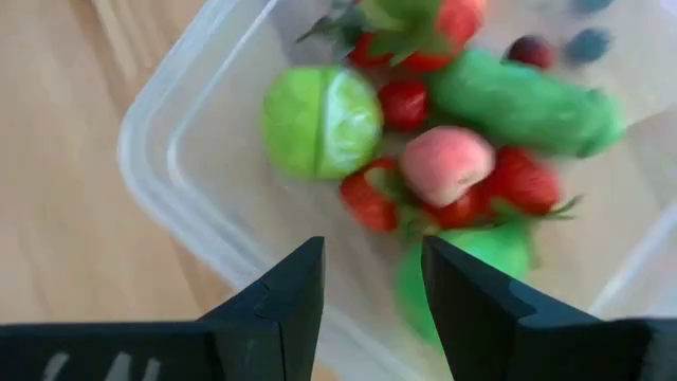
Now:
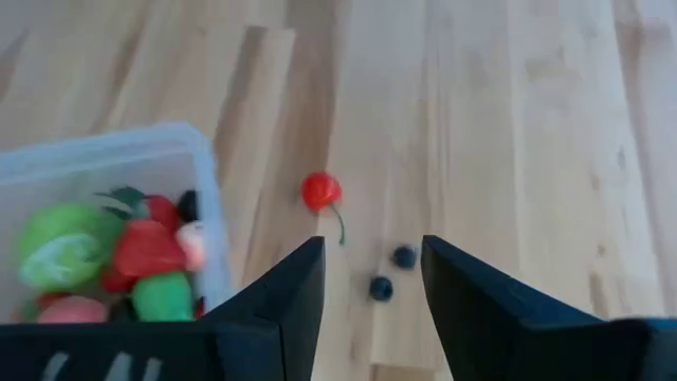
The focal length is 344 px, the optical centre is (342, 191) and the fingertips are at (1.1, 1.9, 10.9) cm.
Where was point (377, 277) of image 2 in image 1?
[581, 34]
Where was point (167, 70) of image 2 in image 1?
out of view
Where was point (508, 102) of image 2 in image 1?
out of view
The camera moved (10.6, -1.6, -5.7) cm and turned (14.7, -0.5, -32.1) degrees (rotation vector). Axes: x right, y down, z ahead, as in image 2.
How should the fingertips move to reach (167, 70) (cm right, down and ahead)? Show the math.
Match in image 1: out of view, so can't triangulate
Estimated depth: about 27.6 cm
Right of the camera: about -14.2 cm
Down from the camera: about -9.9 cm
From the fingertips = (right, down, depth) - fingertips = (-14.2, -9.9, 27.6) - (1.1, 1.9, 10.9) = (-15.3, -11.8, 16.7) cm
If I closed now, would that point be between the fingertips? no
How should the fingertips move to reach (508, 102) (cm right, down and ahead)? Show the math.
Match in image 1: out of view, so can't triangulate
Estimated depth: about 26.0 cm
Right of the camera: about 12.7 cm
Down from the camera: about -6.8 cm
From the fingertips = (right, down, depth) - fingertips = (12.7, -6.8, 26.0) - (1.1, 1.9, 10.9) = (11.6, -8.7, 15.1) cm
If I closed now, would that point be between the fingertips? no
